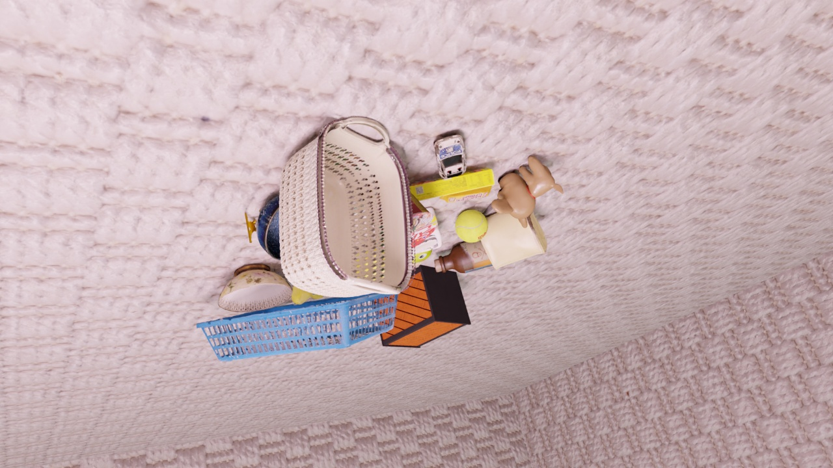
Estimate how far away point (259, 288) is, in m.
1.17
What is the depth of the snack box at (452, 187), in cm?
103.4
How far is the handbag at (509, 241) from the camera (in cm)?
123.3
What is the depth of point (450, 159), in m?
0.94
